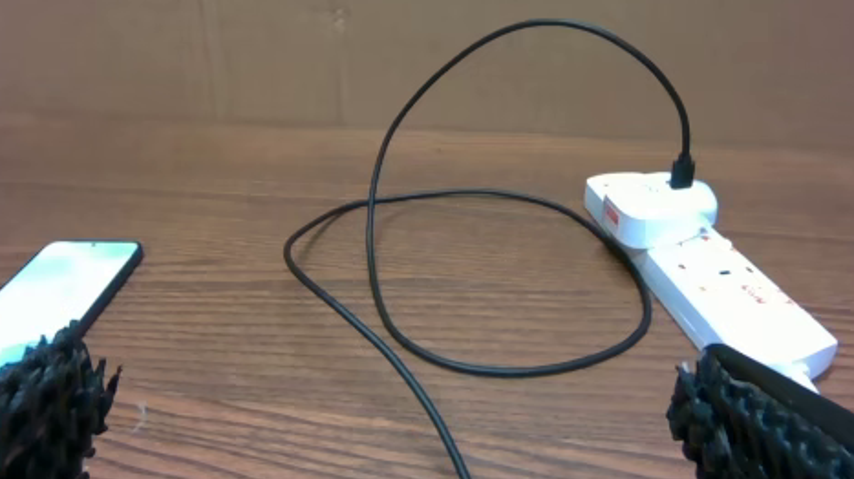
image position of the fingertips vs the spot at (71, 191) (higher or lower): lower
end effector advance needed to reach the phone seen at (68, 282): 25.3 cm
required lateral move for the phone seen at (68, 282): left
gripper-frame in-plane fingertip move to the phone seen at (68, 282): left: 23.0 cm; down: 17.3 cm
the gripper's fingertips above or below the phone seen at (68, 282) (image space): below
